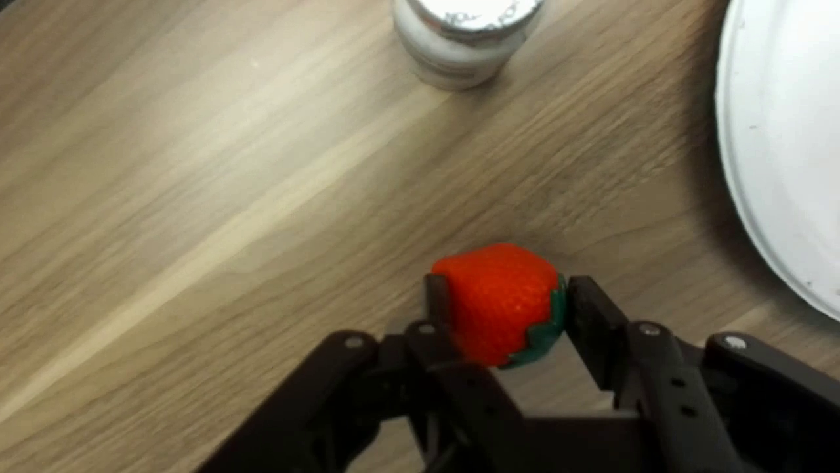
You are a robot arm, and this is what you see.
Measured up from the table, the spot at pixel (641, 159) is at 0 inches.
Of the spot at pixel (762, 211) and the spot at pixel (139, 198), the spot at pixel (762, 211) is higher.
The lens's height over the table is 8 inches.
